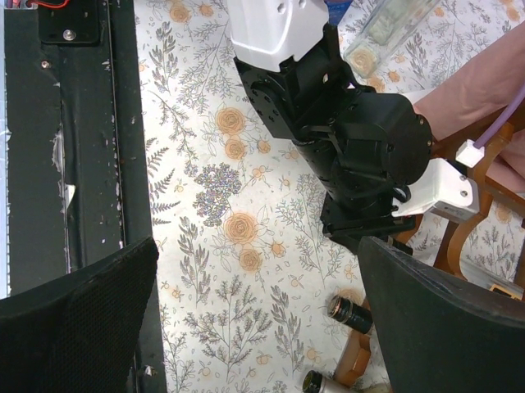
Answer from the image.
(1) Hey, is the bottle at (348, 313) within 740 mm of your fingertips right now? (yes/no)
Solution: Yes.
